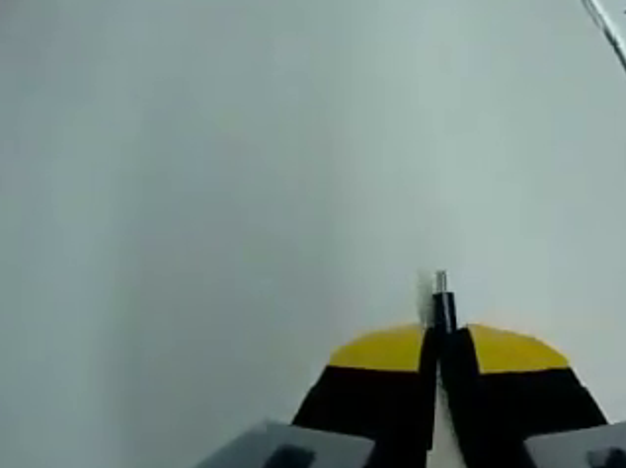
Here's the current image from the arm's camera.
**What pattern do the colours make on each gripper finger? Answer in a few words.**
Yellow and black colour blocks

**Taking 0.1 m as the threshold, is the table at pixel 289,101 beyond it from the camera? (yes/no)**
Yes

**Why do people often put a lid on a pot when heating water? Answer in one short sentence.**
A lid keeps the heat in, so the water boils faster.

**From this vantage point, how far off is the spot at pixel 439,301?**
~0.132 m

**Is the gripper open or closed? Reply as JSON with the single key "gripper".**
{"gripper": "closed"}

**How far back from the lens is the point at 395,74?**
~0.176 m

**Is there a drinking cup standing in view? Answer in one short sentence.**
No, there is no drinking cup in view.

